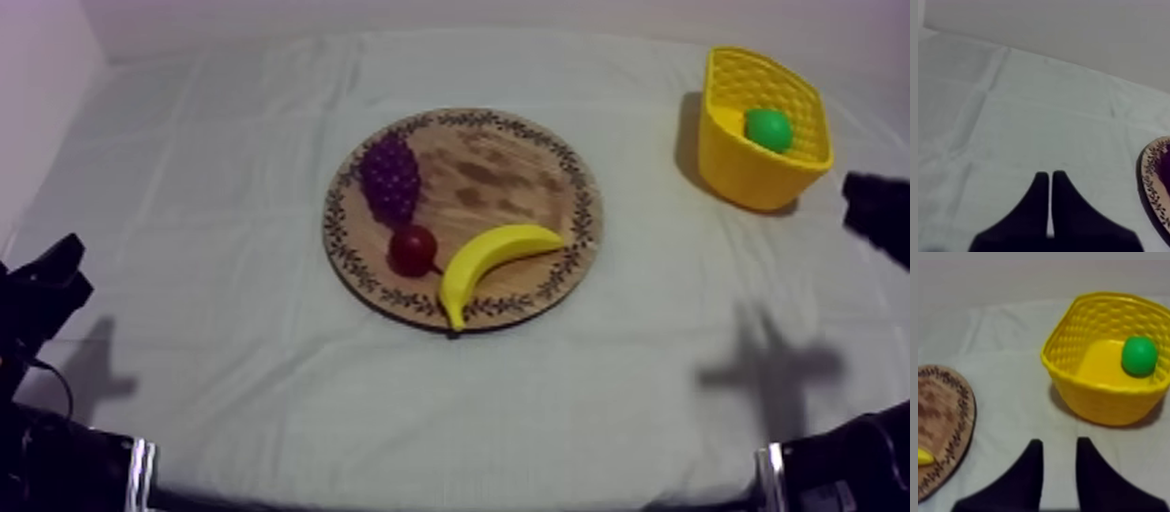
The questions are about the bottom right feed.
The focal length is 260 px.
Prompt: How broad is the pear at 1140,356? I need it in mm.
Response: ~60 mm

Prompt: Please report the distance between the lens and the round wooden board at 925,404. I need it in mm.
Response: ~431 mm

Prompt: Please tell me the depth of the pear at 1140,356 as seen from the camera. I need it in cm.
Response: ~40.8 cm

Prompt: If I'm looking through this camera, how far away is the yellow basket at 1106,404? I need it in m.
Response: ~0.326 m

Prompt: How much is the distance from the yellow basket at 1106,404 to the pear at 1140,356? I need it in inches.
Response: ~5.1 in

